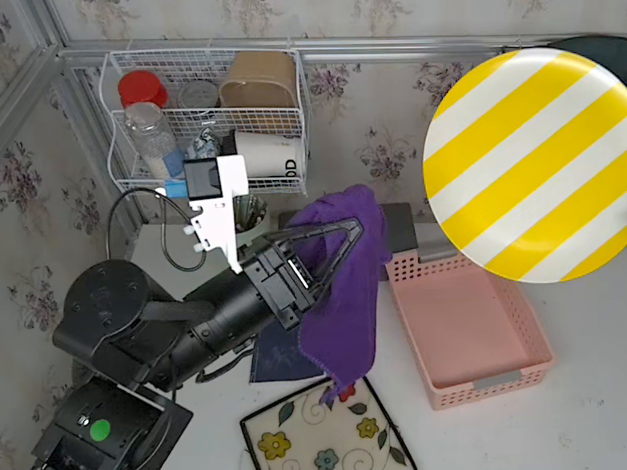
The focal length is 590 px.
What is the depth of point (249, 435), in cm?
90.4
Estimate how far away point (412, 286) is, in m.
1.103
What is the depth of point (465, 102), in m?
0.630
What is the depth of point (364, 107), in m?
1.086
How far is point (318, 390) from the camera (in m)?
0.948
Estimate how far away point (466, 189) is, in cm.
63.0
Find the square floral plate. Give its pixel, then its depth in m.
(317, 463), 0.878 m
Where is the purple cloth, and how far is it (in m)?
(351, 302), 0.507 m
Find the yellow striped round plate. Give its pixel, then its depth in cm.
(532, 160), 63.8 cm
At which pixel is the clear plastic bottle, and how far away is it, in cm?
(145, 134), 86.5 cm
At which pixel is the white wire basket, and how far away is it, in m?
(168, 106), 0.981 m
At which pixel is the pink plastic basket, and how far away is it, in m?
(476, 336), 1.032 m
